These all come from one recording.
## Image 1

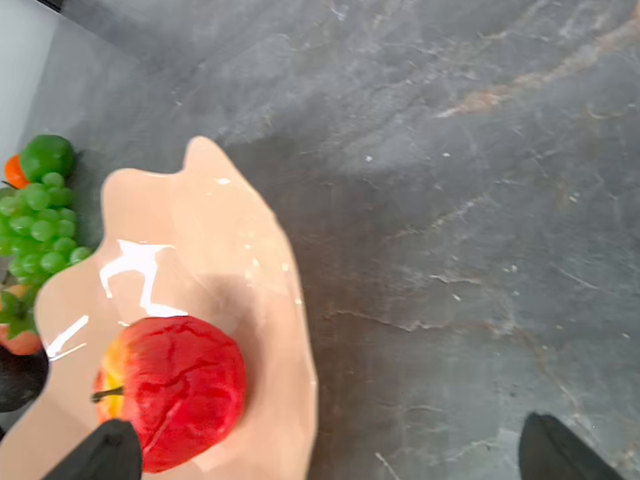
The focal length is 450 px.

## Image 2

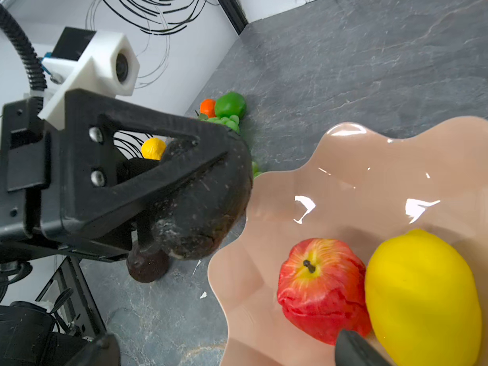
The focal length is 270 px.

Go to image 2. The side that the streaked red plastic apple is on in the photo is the right.
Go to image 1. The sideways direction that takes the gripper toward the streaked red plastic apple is left.
